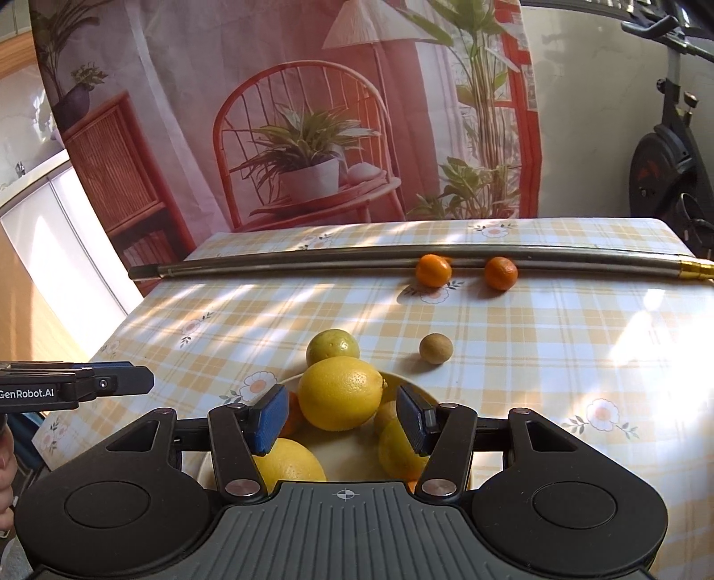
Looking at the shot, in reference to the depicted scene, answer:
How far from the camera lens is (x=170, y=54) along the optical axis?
470mm

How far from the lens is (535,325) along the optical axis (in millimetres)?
281

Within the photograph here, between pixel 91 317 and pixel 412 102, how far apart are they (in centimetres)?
134.4

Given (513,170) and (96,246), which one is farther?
(96,246)

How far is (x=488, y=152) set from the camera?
2.561 ft

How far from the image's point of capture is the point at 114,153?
0.550 metres

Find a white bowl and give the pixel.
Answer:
[404,379]

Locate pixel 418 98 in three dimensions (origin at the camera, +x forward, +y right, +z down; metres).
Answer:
(0.666, 0.184, -0.511)

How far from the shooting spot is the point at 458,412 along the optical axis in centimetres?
8.9

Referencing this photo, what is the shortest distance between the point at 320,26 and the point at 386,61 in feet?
0.563

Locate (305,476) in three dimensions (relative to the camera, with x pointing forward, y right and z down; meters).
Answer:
(0.182, -0.022, 0.098)

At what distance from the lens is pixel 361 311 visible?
1.201ft

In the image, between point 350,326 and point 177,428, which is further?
point 350,326

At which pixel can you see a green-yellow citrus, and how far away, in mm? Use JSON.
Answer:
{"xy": [333, 347], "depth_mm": 281}

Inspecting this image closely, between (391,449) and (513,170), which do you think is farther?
(513,170)

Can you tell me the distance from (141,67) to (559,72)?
1.363 m

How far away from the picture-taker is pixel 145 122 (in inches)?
21.23

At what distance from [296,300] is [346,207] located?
1.450 feet

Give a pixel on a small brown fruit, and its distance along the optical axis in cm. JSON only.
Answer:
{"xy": [435, 349], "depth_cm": 27.2}

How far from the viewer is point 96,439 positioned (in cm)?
30.0

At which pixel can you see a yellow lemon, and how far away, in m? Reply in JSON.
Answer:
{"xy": [290, 464], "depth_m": 0.185}
